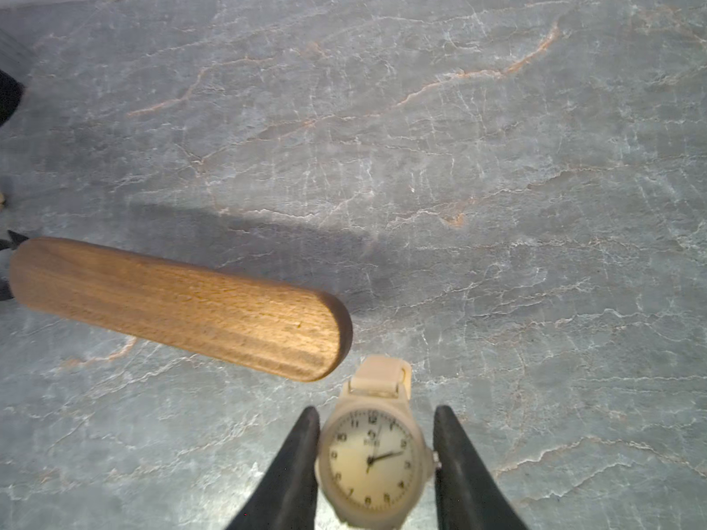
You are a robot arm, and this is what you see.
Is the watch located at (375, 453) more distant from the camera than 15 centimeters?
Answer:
No.
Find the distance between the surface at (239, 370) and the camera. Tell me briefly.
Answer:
Roughly 26.0 centimeters.
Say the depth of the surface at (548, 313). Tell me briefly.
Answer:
The depth is 21.9 centimeters.
